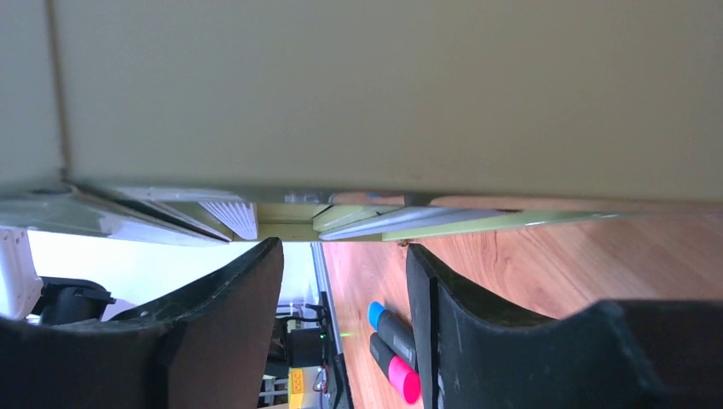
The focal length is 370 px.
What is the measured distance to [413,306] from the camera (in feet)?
0.38

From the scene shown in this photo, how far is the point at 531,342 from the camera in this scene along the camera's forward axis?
0.04 meters

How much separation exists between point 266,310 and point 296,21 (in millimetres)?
95

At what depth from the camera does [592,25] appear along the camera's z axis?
0.07m

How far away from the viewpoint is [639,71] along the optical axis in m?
0.07

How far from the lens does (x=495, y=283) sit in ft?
0.64

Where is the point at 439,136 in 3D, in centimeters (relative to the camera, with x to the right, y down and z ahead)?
(1.3, -1.1, 6.0)

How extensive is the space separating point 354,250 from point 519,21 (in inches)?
17.35

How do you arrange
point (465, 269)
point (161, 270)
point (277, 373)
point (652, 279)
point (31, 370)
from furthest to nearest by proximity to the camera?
point (161, 270) > point (277, 373) > point (465, 269) > point (652, 279) > point (31, 370)

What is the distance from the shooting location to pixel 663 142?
2.79 inches

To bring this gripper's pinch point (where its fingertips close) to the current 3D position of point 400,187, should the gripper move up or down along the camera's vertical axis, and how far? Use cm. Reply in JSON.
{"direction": "up", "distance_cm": 2.0}

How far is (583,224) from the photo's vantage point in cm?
14.2

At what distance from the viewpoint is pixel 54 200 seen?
0.05 m

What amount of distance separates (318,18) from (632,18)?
0.06m

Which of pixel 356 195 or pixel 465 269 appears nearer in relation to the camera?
pixel 356 195

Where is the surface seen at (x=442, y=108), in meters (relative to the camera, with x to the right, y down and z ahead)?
(0.014, -0.015, 0.060)

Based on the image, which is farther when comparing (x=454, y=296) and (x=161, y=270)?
(x=161, y=270)

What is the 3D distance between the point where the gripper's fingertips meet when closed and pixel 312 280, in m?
0.73

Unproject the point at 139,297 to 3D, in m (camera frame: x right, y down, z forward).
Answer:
(-0.526, 0.230, 0.874)

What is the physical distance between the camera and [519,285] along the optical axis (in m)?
0.18

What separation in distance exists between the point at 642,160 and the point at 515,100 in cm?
3.0

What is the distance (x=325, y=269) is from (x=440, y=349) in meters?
0.63

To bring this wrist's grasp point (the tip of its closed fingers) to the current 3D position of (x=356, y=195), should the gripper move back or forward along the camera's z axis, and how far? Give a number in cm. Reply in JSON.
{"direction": "back", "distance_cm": 8.8}

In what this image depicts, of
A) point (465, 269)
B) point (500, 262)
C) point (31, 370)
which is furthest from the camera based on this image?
point (465, 269)

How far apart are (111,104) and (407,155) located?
4.4 centimetres

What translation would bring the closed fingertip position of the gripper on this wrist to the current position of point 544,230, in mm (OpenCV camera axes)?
(89, -5, 13)

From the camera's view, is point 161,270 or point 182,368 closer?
point 182,368
